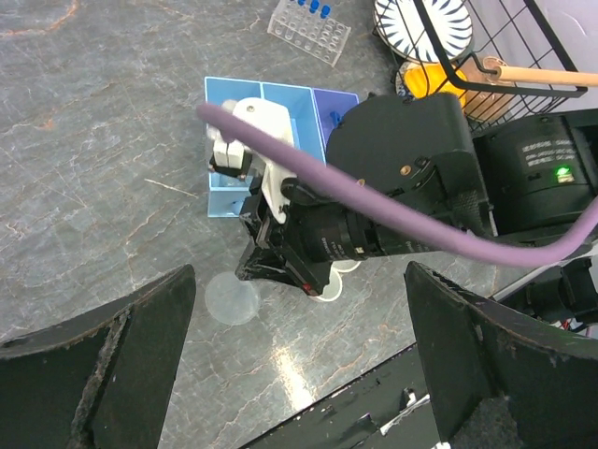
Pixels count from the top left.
Input: In terms of distance from the camera, by what margin does pixel (333, 37) exceed pixel (266, 168), in metres? Roughly is fine. Leave out the unit.
Output: 0.44
Input: Between pixel (165, 210) and pixel (388, 69), which is further from where the shot was taken?
Output: pixel (388, 69)
Input: Checking: how far is pixel (526, 46) from my camera right now, in metres? Roughly is fine. Leave out the unit.
Output: 0.75
Input: What distance separates pixel (580, 354) from the camera, in metres? Roughly is fine. Leave out the unit.
Output: 0.06
Input: I want to know how far pixel (355, 164) is from the camera. I need it in metres. Roughly is fine. Leave out the unit.
Output: 0.18
